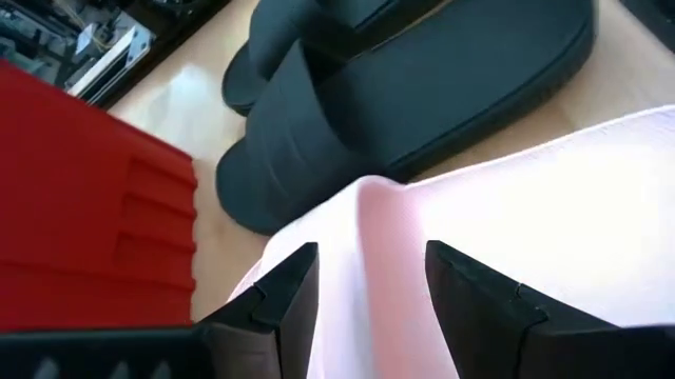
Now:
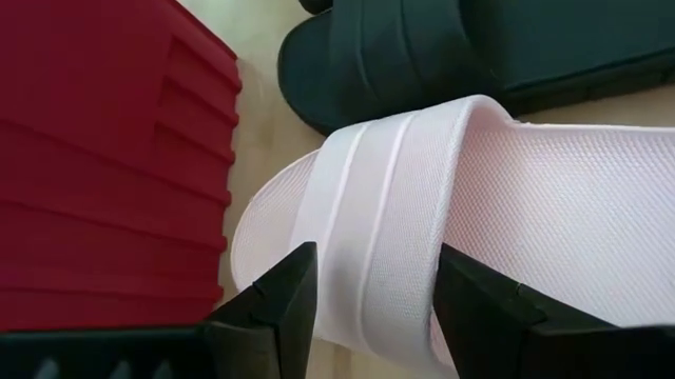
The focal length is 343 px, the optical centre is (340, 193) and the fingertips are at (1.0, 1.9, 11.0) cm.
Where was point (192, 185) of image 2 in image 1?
[157, 279]
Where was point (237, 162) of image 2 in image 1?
[199, 251]
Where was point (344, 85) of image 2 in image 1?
[267, 194]
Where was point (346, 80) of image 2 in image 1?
[267, 189]
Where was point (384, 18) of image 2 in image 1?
[280, 139]
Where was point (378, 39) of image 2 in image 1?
[280, 154]
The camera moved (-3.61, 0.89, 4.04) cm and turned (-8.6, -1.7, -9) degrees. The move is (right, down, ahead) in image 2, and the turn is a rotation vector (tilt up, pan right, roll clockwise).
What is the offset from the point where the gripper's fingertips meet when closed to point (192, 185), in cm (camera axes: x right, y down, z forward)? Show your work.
Same point in image 1: (157, 279)
Lens distortion: small
With the camera's turn undone = (157, 279) rotated by (8.6, 1.7, 9) degrees = (166, 198)
Disparity in x = 166 - 192 = -26 px
Pixels from centre = 166 - 340 = -174 px
Depth = (focal length · move right - pixels from centre · move ahead) / disparity = (343 · (-3.61) - (-174) · 4.04) / (-26) = (-1238.23 - (-702.96)) / (-26) = -535.27 / (-26) = 20.6 cm
Right of the camera = (x - centre x) · depth / focal length = (192 - 340) · 20.6 / 343 = -8.9 cm
Down from the camera = (y - centre y) · depth / focal length = (185 - 193) · 20.6 / 343 = -0.5 cm
Offset = (right, down, depth) - fingertips = (-8.9, -0.5, 20.6) - (1.0, 1.9, 11.0) = (-9.9, -2.4, 9.6) cm
Between the fingers? no
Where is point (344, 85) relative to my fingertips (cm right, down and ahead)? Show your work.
Same point in image 1: (267, 194)
Lens distortion: small
With the camera's turn undone = (267, 194) rotated by (8.6, 1.7, 9) degrees = (281, 132)
Disparity in x = 281 - 344 = -63 px
Pixels from centre = 281 - 340 = -59 px
Depth = (focal length · move right - pixels from centre · move ahead) / disparity = (343 · (-3.61) - (-59) · 4.04) / (-63) = (-1238.23 - (-238.36)) / (-63) = -999.87 / (-63) = 15.9 cm
Right of the camera = (x - centre x) · depth / focal length = (344 - 340) · 15.9 / 343 = 0.2 cm
Down from the camera = (y - centre y) · depth / focal length = (85 - 193) · 15.9 / 343 = -5.0 cm
Offset = (right, down, depth) - fingertips = (0.2, -5.0, 15.9) - (1.0, 1.9, 11.0) = (-0.8, -6.9, 4.9) cm
Between the fingers? no
